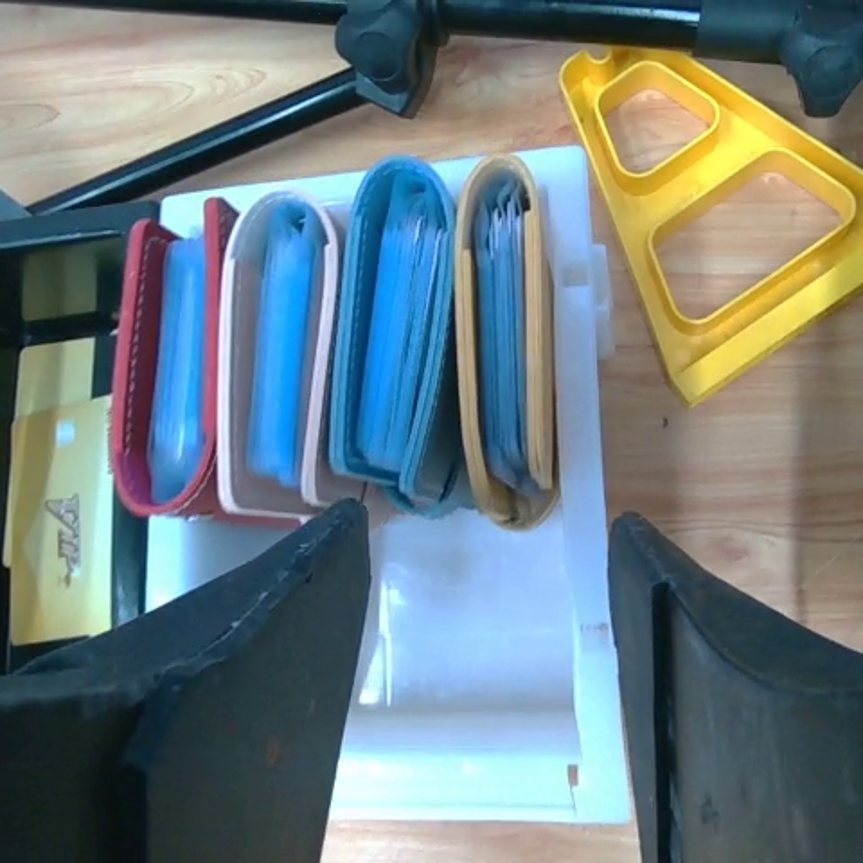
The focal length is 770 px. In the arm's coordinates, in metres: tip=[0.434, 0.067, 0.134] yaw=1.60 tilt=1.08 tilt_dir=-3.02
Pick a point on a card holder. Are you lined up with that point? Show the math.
Card holder: pixel (506, 346)
Going straight down, the gripper lands at: (529, 534)
Offset right in the image ≈ 0.000 m
Offset up in the image ≈ 0.040 m
Image right, in the arm's axes = (cos(yaw), sin(yaw)) = (cos(1.60), sin(1.60)) = (-0.029, 1.000)
Image up, in the arm's axes = (-sin(yaw), cos(yaw)) = (-1.000, -0.029)
Move = offset right * image right + offset up * image up = 0.000 * (-0.029, 1.000) + 0.040 * (-1.000, -0.029) = (-0.040, -0.001) m
Goal = tip + move = (0.434, 0.067) + (-0.040, -0.001) = (0.394, 0.066) m
Length of the move = sqrt((-0.040)^2 + (-0.001)^2) = 0.040 m
Lined up (within 0.02 m)? 0.040 >= 0.02, so no
